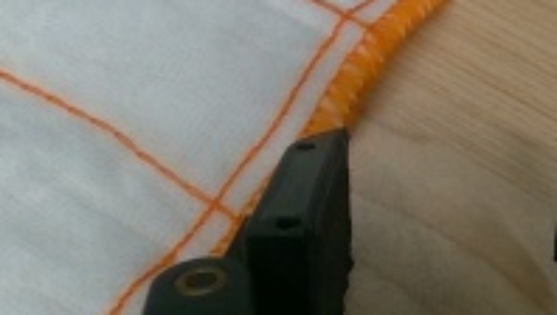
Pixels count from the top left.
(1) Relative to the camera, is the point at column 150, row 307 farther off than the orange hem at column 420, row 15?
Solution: no
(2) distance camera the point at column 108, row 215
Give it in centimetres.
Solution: 11.8 centimetres
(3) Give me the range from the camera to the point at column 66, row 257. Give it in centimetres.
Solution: 11.4 centimetres
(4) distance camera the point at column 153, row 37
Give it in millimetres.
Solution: 134 millimetres
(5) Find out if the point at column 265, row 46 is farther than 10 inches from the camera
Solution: no
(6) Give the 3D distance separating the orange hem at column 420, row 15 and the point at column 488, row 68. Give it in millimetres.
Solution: 19 millimetres
